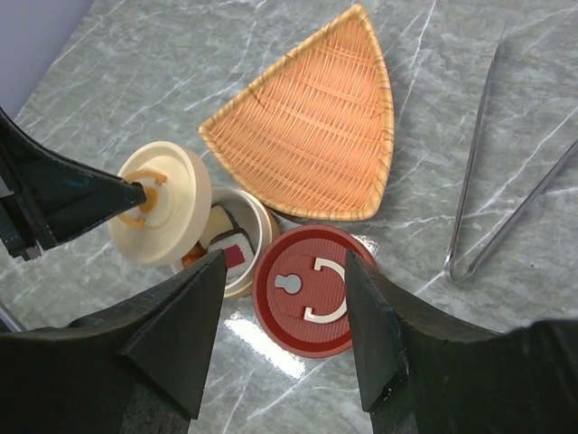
If the gripper were to line up with the woven orange basket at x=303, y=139, would it shift left or right?
=> Right
Do you know how far the fingertips are from the red lid, in meters?
=> 0.171 m
How far ahead of the fingertips is the woven orange basket, measured along the gripper's pointing direction, in meters?
=> 0.252 m
